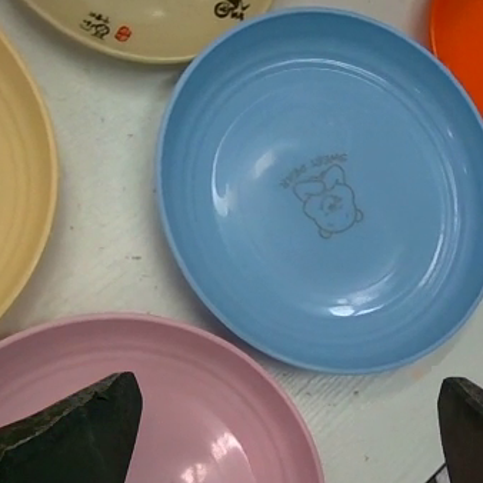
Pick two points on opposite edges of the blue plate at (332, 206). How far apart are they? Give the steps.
Physical size ≈ 19.7 cm
Edges: (330, 10), (330, 370)
Apparent size = 370 - 10 = 360 px
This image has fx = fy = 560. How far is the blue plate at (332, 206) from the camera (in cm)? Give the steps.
Depth = focal length · physical size / apparent size = 560 · 19.7 / 360 = 30.6 cm
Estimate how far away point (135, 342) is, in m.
0.269
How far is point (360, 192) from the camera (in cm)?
32.7
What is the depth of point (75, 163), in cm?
27.9
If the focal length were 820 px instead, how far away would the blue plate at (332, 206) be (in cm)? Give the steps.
Depth = focal length · physical size / apparent size = 820 · 19.7 / 360 = 44.9 cm
